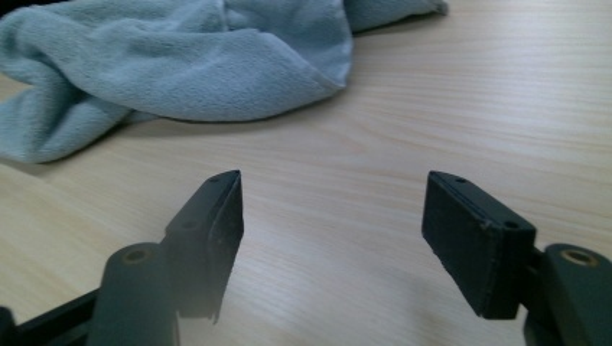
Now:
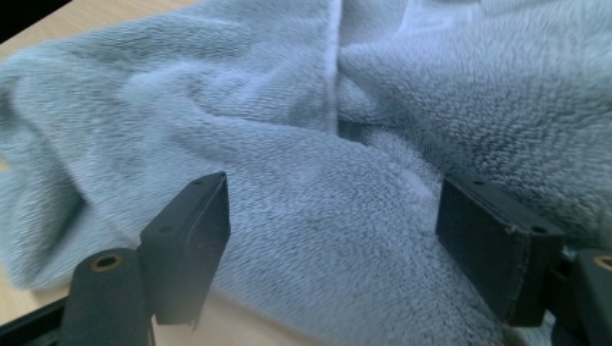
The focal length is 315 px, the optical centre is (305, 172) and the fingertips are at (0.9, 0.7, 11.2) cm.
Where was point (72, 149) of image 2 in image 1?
[65, 56]
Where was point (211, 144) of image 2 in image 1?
[156, 44]
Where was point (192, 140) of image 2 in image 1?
[145, 43]
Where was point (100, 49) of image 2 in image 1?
[72, 13]
